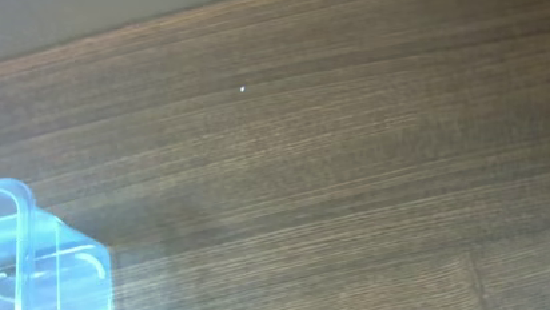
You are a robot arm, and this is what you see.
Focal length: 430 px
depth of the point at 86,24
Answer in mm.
431 mm
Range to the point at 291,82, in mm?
372 mm
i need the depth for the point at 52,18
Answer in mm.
417 mm
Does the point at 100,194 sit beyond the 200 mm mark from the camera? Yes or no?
yes
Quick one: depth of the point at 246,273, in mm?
309 mm
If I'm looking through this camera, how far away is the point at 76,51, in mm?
435 mm
